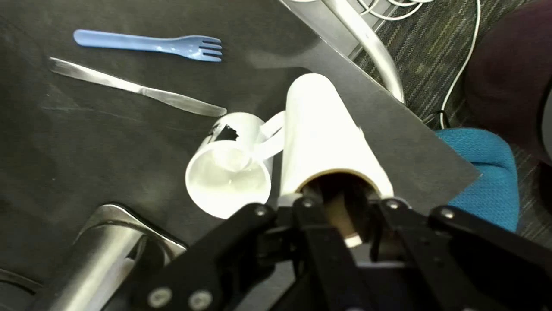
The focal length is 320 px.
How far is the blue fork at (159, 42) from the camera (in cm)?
36.4
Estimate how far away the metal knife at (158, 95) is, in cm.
38.2
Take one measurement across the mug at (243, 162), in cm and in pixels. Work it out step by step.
Physical span ≈ 7.8 cm
Opposite edges: (198, 149), (271, 170)
Apparent span = √((271 − 198)² + (170 − 149)²) = 76 px
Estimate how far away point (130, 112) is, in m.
0.403
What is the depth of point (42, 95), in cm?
39.8
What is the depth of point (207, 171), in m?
0.342
